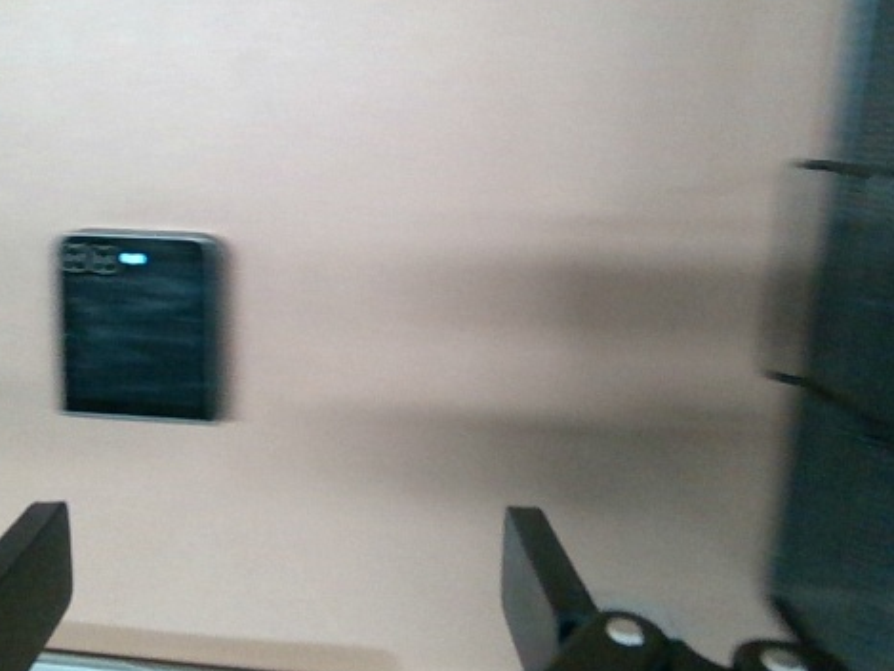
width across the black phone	7.7 centimetres
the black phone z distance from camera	33.1 centimetres
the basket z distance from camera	29.2 centimetres
